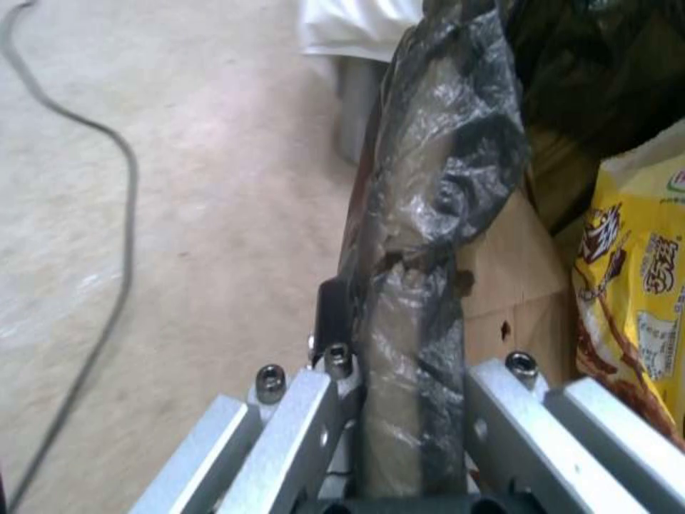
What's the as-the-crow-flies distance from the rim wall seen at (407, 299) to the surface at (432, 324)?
0.9 centimetres

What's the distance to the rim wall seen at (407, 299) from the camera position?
10.1 centimetres

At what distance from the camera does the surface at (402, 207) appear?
10.6 centimetres

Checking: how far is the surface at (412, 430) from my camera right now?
9.2 centimetres

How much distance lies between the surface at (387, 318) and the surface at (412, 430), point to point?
2.4 centimetres

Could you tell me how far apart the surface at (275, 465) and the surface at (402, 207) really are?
6.4 centimetres

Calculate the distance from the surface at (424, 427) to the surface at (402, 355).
1.5 centimetres

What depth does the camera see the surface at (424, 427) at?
9.2 centimetres

